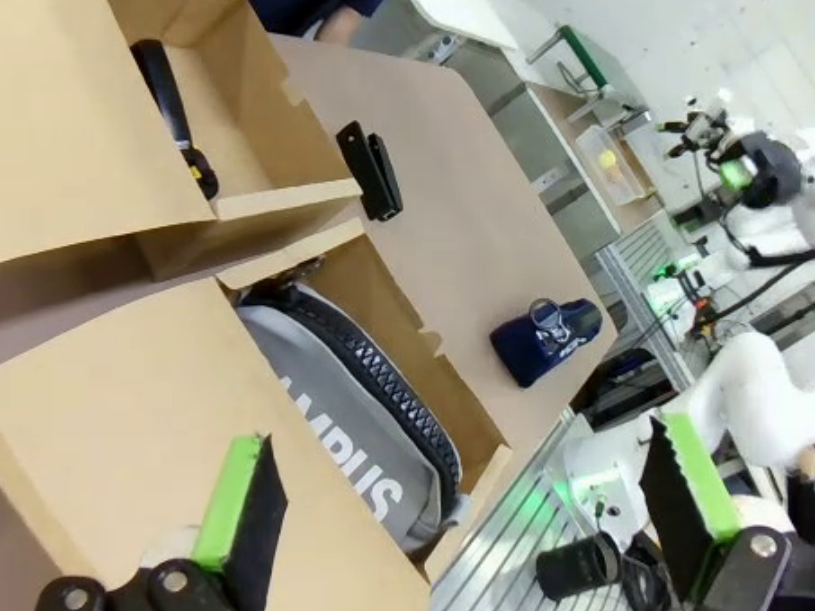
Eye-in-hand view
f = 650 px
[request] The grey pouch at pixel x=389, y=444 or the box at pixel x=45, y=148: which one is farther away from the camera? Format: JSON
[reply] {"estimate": "grey pouch"}
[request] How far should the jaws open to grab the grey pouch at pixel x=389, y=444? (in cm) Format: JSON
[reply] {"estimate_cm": 6.5}
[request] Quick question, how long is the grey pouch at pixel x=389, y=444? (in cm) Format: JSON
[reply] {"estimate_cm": 20.1}
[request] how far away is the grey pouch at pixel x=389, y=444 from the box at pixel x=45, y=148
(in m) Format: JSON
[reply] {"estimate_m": 0.274}
